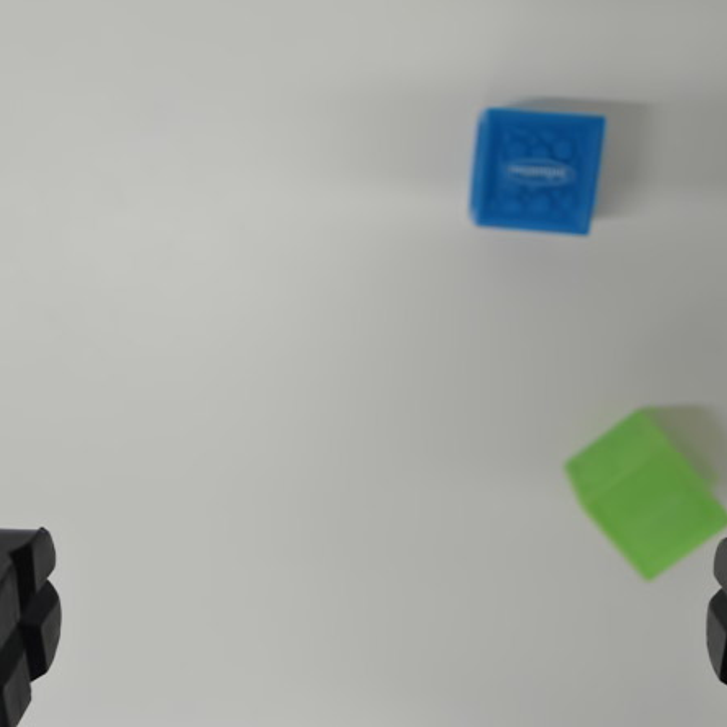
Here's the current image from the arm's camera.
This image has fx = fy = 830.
To grasp the green cube at [641, 490], the gripper must open about 5 cm.
The real-world width of the blue cube at [536, 175] is close to 6 cm.
Seen from the camera, the green cube at [641, 490] lies at a depth of 41 cm.
The blue cube at [536, 175] sits 38 cm from the camera.
